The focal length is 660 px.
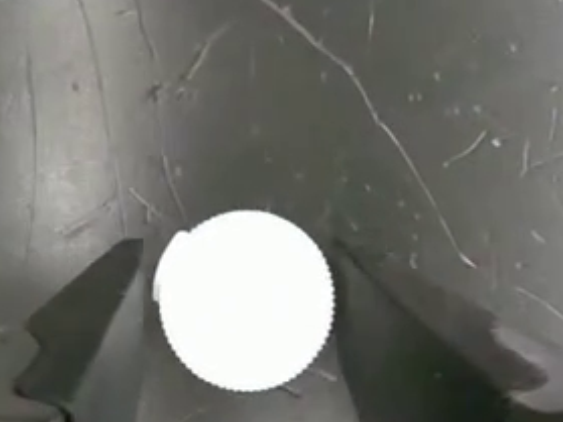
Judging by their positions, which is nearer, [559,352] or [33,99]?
[559,352]

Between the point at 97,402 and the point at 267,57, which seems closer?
the point at 97,402

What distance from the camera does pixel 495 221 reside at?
17.1cm

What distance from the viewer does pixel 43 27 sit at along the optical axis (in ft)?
0.508

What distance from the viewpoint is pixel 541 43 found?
17.5cm

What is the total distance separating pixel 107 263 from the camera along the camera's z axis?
3.65 inches

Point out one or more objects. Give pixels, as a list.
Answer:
- white-capped medicine bottle (245, 301)

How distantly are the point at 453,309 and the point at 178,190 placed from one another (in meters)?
0.089

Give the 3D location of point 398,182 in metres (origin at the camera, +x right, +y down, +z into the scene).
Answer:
(0.028, -0.007, 0.167)

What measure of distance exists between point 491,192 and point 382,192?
2.7 centimetres

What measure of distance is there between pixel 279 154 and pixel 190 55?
0.033m

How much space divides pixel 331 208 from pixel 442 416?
0.302 ft

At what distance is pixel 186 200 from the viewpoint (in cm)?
15.9

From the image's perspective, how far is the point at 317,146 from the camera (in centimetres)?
16.5

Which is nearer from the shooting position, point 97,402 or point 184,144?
point 97,402

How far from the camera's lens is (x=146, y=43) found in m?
0.159

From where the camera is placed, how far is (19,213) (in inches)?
6.00

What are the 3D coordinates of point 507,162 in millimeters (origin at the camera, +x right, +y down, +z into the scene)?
(55, -12, 172)
